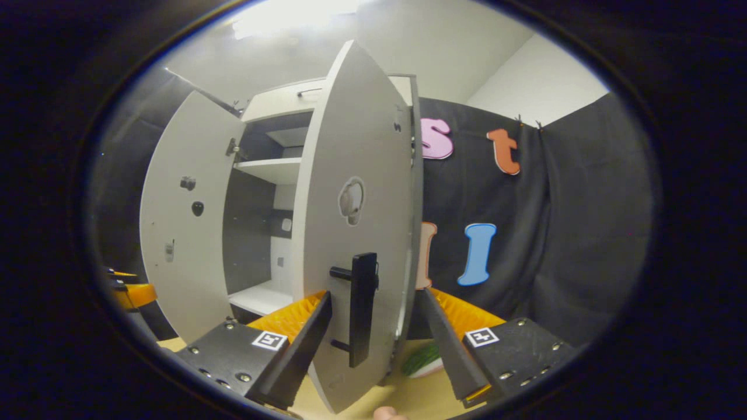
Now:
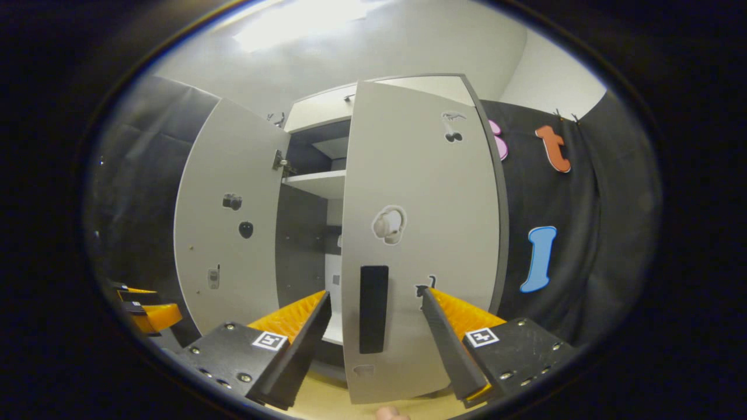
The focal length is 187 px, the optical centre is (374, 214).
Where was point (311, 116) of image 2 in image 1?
[267, 108]
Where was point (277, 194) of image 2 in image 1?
[228, 177]
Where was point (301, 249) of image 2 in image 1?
[248, 230]
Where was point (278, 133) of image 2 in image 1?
[235, 122]
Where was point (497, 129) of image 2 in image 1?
[446, 129]
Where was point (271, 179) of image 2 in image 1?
[223, 163]
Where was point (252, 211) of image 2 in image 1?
[204, 192]
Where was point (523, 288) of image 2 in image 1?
[460, 281]
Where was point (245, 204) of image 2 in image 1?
[199, 185]
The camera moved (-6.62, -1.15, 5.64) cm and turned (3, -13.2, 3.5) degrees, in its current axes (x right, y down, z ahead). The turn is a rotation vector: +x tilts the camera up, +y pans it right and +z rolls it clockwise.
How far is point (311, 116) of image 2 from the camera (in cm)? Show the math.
In image 1: (267, 108)
Lens distortion: too large to triangulate
Depth: about 43.7 cm
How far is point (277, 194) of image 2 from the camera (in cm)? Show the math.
In image 1: (228, 177)
Lens distortion: too large to triangulate
Depth: about 43.7 cm
